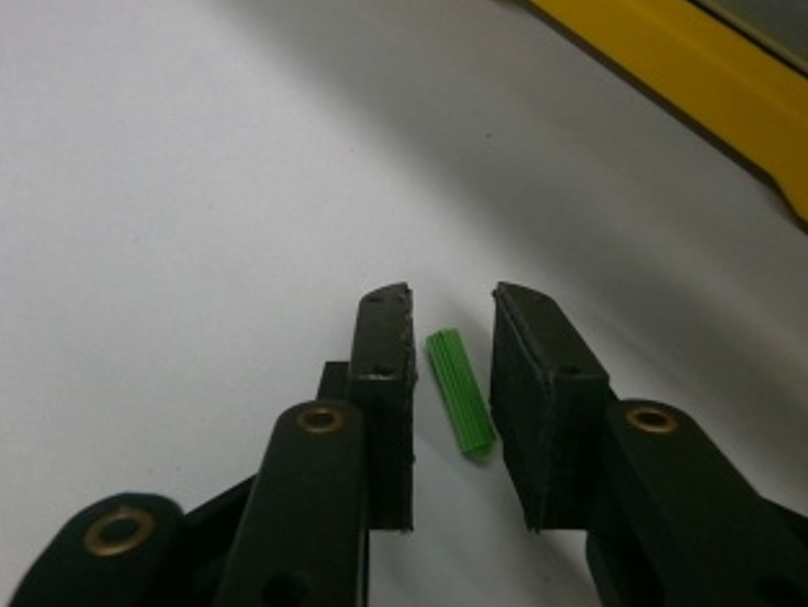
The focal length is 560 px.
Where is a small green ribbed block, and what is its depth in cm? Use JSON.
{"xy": [476, 432], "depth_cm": 10.5}
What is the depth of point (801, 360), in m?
0.12
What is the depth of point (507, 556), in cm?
10.1
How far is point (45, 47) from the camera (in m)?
0.14
